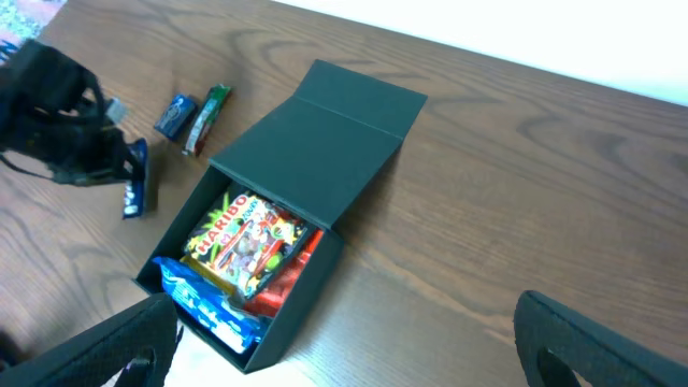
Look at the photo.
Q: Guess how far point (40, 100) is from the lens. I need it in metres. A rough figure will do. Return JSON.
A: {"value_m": 0.39}
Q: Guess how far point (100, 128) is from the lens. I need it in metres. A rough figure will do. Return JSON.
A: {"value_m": 0.49}
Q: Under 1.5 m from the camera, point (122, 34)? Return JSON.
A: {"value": true}
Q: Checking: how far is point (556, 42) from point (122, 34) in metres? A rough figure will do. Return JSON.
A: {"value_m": 0.81}
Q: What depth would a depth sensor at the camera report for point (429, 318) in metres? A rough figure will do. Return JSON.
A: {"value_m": 0.41}
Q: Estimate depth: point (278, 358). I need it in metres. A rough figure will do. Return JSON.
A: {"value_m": 0.44}
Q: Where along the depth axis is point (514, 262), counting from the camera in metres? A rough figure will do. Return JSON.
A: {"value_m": 0.41}
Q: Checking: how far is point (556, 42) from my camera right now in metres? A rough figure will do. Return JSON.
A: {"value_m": 0.44}
